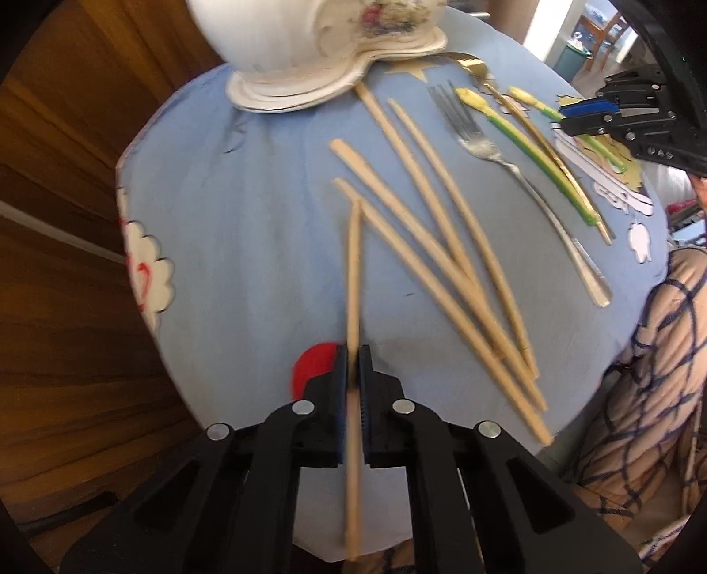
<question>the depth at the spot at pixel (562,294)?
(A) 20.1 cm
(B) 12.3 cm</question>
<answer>B</answer>
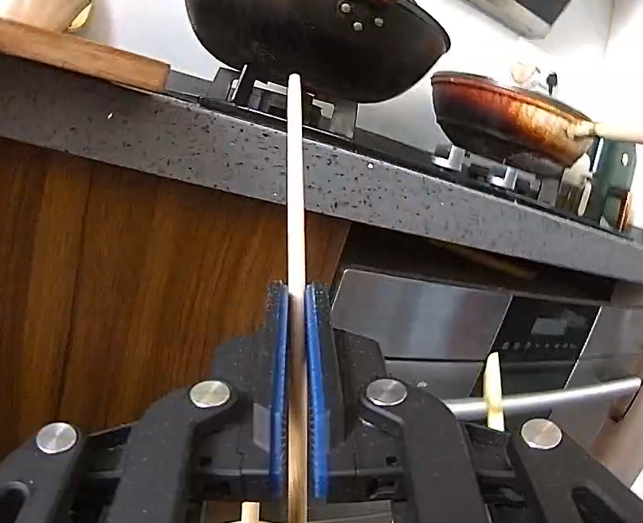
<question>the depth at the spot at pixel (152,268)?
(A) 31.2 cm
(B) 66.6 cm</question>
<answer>A</answer>
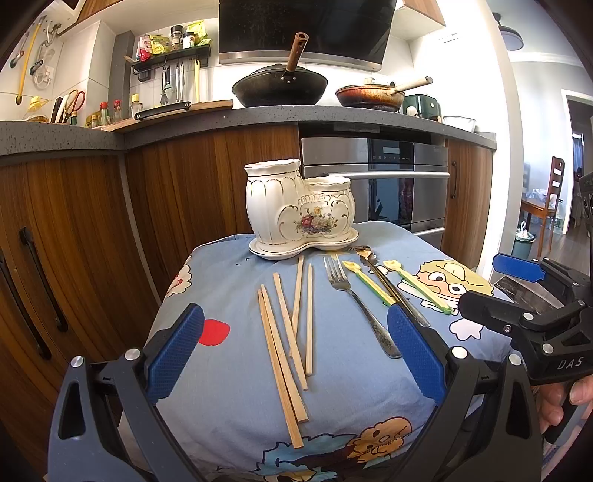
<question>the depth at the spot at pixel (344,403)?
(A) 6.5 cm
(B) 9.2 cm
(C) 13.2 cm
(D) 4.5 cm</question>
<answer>C</answer>
